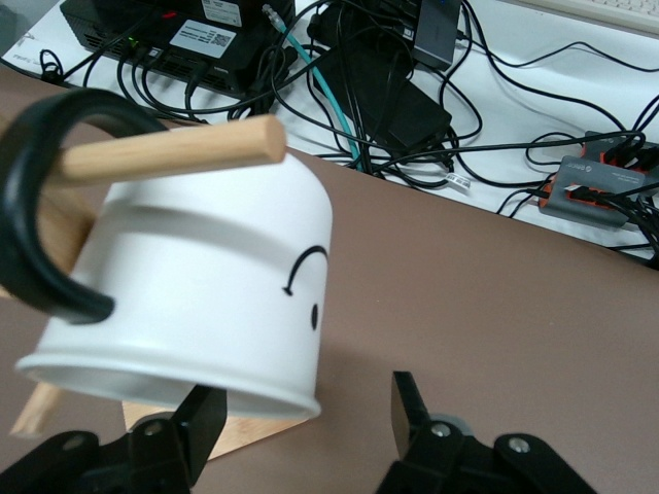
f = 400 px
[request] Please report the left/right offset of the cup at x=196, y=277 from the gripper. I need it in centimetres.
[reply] Around 2.7cm to the left.
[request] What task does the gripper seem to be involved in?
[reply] Handling a mug on a wooden rack
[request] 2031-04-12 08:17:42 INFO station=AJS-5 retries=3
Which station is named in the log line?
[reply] The station is AJS-5.
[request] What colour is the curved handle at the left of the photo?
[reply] Black
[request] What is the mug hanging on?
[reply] A wooden peg
